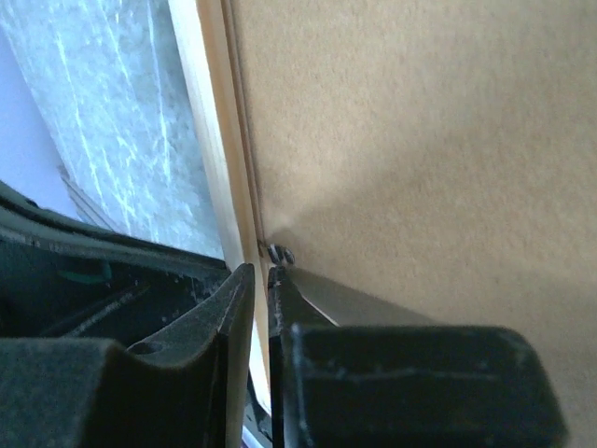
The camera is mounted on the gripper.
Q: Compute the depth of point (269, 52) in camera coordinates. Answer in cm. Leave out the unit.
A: 10.2
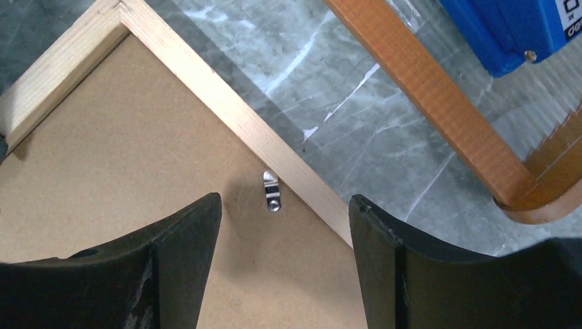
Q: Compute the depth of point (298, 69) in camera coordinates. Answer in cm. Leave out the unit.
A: 16.7
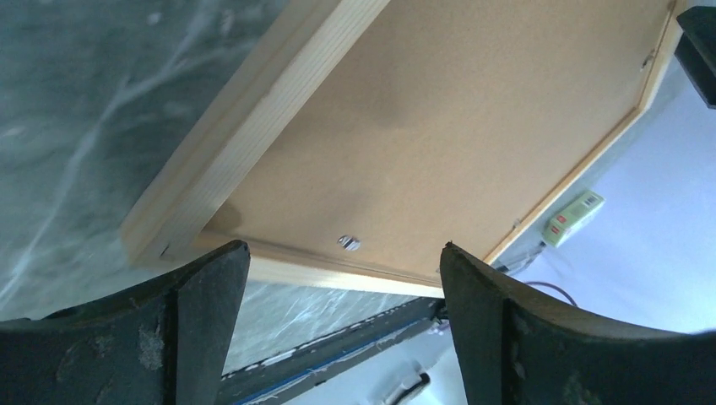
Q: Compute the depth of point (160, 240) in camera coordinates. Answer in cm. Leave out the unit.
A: 13.3
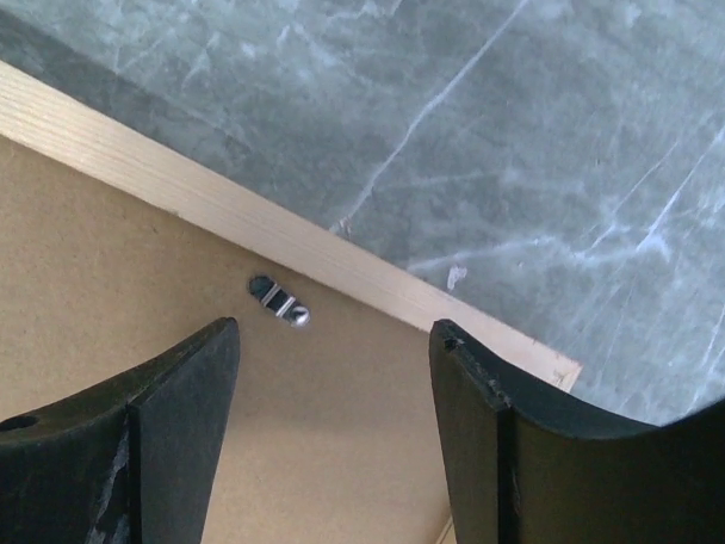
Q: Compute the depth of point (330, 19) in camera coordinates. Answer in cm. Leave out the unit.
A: 15.3
